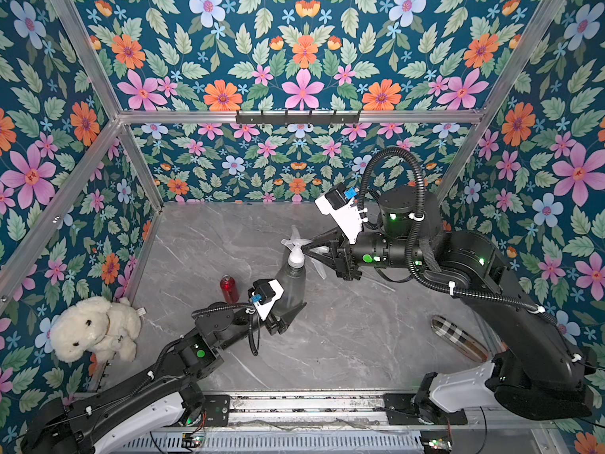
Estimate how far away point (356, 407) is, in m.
0.765
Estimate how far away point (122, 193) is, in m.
1.024
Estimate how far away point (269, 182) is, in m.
1.189
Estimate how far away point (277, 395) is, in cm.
78.3
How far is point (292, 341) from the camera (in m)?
0.871
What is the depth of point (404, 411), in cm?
74.6
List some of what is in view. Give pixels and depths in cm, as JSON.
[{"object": "metal base rail", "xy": [219, 409], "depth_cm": 75.2}, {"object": "small red object", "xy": [228, 284], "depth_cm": 88.0}, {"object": "striped oblong case", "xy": [442, 326], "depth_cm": 86.1}, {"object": "cream plush teddy bear", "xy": [106, 330], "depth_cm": 77.0}]
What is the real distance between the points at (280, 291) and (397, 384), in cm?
49.5
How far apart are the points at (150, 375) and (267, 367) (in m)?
0.395
